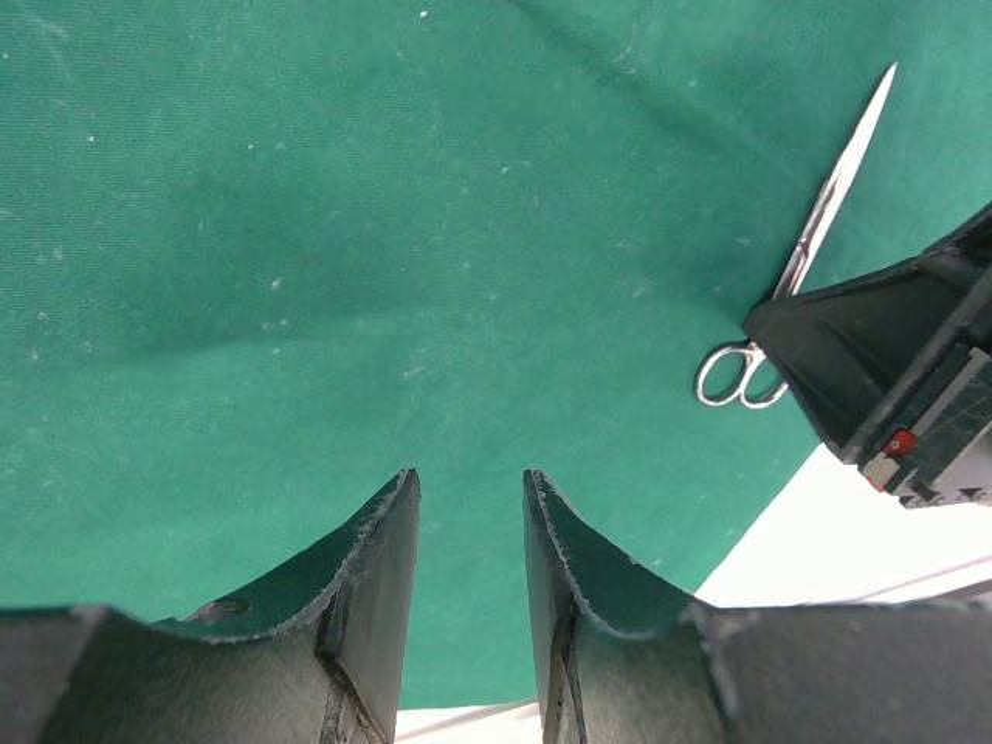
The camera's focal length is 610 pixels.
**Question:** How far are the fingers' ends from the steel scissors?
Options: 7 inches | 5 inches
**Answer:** 7 inches

